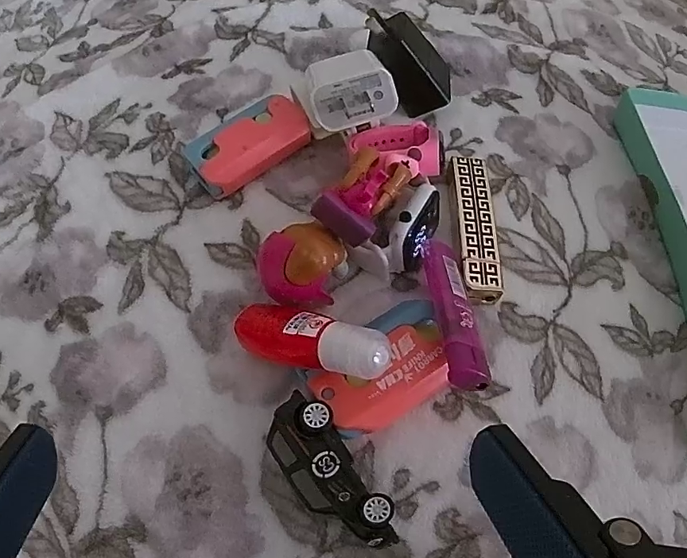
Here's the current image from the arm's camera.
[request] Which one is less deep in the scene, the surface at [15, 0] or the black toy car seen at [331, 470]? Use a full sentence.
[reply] In the comparison between the surface at [15, 0] and the black toy car seen at [331, 470], the closer to the camera is the black toy car seen at [331, 470].
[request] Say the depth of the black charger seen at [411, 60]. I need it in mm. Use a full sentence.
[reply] The distance between the lens and the black charger seen at [411, 60] is 257 mm.
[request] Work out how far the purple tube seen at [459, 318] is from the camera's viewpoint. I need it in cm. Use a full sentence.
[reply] The purple tube seen at [459, 318] is at a depth of 19.7 cm.
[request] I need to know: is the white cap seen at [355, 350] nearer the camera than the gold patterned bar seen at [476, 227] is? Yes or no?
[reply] yes
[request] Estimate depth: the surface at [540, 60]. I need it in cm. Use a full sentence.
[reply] Relative to the camera, the surface at [540, 60] sits at a depth of 30.8 cm.
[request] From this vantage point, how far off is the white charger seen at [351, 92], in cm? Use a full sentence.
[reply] The z-distance from the camera to the white charger seen at [351, 92] is 23.1 cm.
